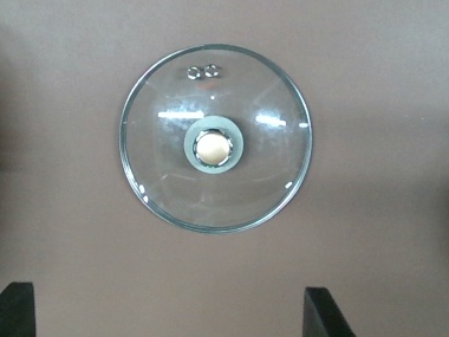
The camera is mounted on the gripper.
[request] what in-plane offset gets the end effector aligned with the lid located at (216, 138) in the wrist cam view
Reply in plain English.
[reply] You'd go 3.0 cm right and 3.1 cm up.
[request] How far in front of the tool tip does the lid located at (216, 138) sit along the gripper's pointing direction, ignoring sideways offset? Reply in plain English.
[reply] 35.8 cm.
